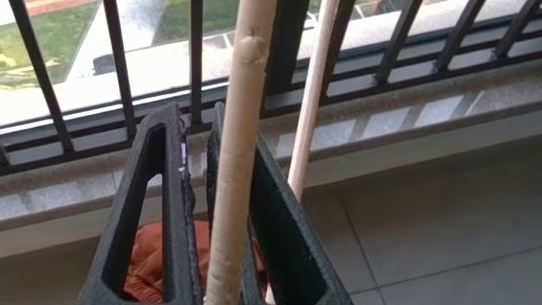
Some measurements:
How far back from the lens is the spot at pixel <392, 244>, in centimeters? It's roughly 148.1 centimeters from the lens.
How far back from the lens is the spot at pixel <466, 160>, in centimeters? It's roughly 160.3 centimeters from the lens.
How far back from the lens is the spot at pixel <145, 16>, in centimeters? It's roughly 93.8 centimeters from the lens.
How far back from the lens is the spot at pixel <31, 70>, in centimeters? It's roughly 94.8 centimeters from the lens.
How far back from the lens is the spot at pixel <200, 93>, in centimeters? It's roughly 120.5 centimeters from the lens.
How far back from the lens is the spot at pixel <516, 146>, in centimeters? It's roughly 162.9 centimeters from the lens.
